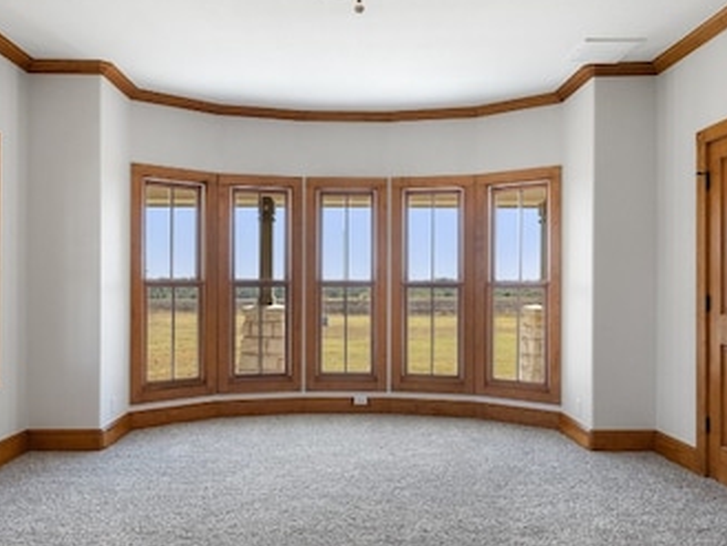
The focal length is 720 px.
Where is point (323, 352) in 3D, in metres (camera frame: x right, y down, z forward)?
(-0.36, 0.73, 6.42)

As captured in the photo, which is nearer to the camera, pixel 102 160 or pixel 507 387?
pixel 102 160

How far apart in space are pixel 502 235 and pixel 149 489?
3670 mm

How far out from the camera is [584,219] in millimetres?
5356

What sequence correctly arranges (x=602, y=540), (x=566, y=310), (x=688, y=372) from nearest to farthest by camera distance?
1. (x=602, y=540)
2. (x=688, y=372)
3. (x=566, y=310)

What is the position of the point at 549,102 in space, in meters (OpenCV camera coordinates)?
(1.51, -1.37, 5.92)

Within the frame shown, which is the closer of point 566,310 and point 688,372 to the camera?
point 688,372

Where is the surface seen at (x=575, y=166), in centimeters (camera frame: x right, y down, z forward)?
(162, -80, 556)

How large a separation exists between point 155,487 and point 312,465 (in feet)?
3.33

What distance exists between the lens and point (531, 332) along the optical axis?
6.08 m

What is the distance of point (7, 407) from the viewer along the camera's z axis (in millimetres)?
4668

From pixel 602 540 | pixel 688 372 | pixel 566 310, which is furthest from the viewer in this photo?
pixel 566 310

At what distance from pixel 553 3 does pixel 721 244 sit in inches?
68.1

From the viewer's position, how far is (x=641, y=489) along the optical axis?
4.08m

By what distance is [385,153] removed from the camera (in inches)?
253

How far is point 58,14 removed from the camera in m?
4.12

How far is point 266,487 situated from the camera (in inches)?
159

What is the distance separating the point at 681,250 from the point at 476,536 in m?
2.55

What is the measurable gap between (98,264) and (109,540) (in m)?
2.35

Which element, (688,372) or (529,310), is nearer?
(688,372)

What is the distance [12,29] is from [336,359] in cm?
361

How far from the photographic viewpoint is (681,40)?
461cm

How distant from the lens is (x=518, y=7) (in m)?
4.09
